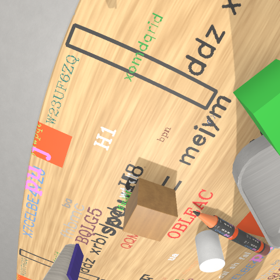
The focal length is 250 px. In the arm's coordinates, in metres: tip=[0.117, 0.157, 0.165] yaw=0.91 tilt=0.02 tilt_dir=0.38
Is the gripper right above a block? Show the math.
Block: pixel (150, 210)
Going straight down, the gripper lands at: (172, 115)
Offset right in the picture ≈ -0.024 m
Offset up in the picture ≈ -0.075 m
Picture right, in the arm's axes = (cos(yaw), sin(yaw)) = (cos(0.91), sin(0.91)) = (0.614, 0.790)
Picture up, in the arm's axes = (-sin(yaw), cos(yaw)) = (-0.790, 0.614)
Move = offset right * picture right + offset up * picture up = -0.024 * (0.614, 0.790) + (-0.075) * (-0.790, 0.614) = (0.045, -0.065) m
Target = tip + move = (0.117, 0.157) + (0.045, -0.065) = (0.162, 0.092) m
Distance to move = sqrt(0.045^2 + (-0.065)^2) = 0.079 m
Lined up (within 0.02 m)? 0.079 >= 0.02, so no
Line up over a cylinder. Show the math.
Cylinder: pixel (209, 251)
Going straight down, the gripper lands at: (172, 115)
Offset right in the picture ≈ 0.040 m
Offset up in the picture ≈ -0.156 m
Picture right, in the arm's axes = (cos(yaw), sin(yaw)) = (cos(0.91), sin(0.91)) = (0.614, 0.790)
Picture up, in the arm's axes = (-sin(yaw), cos(yaw)) = (-0.790, 0.614)
Move = offset right * picture right + offset up * picture up = 0.040 * (0.614, 0.790) + (-0.156) * (-0.790, 0.614) = (0.148, -0.064) m
Target = tip + move = (0.117, 0.157) + (0.148, -0.064) = (0.265, 0.093) m
Distance to move = sqrt(0.148^2 + (-0.064)^2) = 0.161 m
Lined up already (within 0.02 m)? 0.161 >= 0.02, so no
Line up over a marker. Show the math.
Marker: pixel (233, 233)
Going straight down, the gripper lands at: (172, 115)
Offset right in the picture ≈ 0.072 m
Offset up in the picture ≈ -0.148 m
Picture right, in the arm's axes = (cos(yaw), sin(yaw)) = (cos(0.91), sin(0.91)) = (0.614, 0.790)
Picture up, in the arm's axes = (-sin(yaw), cos(yaw)) = (-0.790, 0.614)
Move = offset right * picture right + offset up * picture up = 0.072 * (0.614, 0.790) + (-0.148) * (-0.790, 0.614) = (0.161, -0.034) m
Target = tip + move = (0.117, 0.157) + (0.161, -0.034) = (0.278, 0.123) m
Distance to move = sqrt(0.161^2 + (-0.034)^2) = 0.165 m
Lined up already (within 0.02 m)? 0.165 >= 0.02, so no
